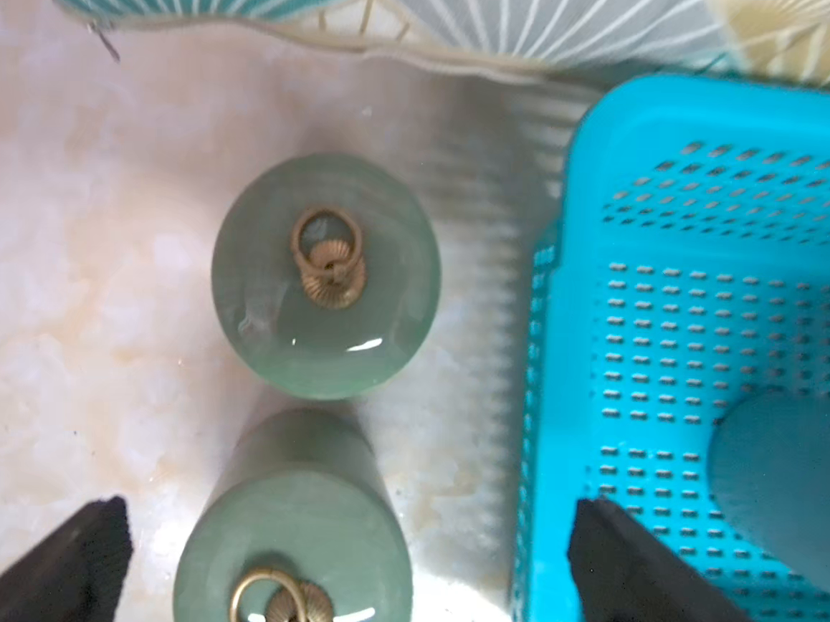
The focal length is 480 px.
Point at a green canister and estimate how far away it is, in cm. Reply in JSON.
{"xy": [293, 570], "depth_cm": 15.2}
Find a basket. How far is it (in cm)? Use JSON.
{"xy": [790, 238], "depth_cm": 24.8}
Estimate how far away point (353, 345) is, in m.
0.16
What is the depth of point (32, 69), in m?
0.24
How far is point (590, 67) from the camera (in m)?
0.17
